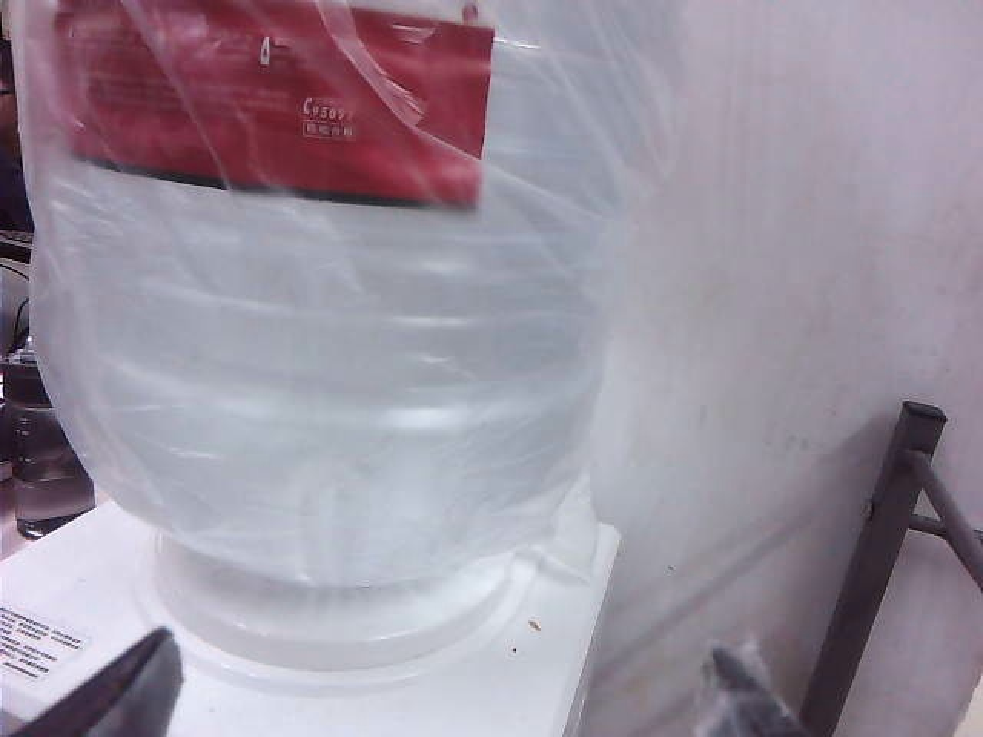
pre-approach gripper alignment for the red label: 5cm to the left; 4cm up
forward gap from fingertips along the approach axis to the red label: 16cm
